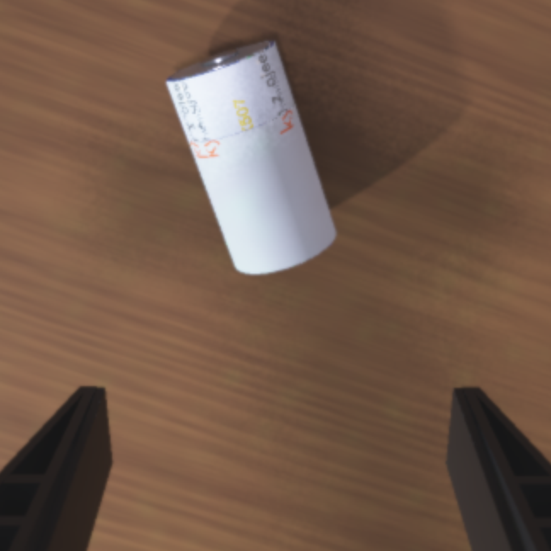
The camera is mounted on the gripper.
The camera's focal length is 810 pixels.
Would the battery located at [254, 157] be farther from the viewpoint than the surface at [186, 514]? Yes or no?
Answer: no
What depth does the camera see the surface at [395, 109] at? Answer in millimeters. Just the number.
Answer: 252
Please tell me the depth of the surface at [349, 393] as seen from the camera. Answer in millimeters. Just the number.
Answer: 293
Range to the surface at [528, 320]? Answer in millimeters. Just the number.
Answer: 280
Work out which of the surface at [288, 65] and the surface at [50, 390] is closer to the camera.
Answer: surface at [288, 65]
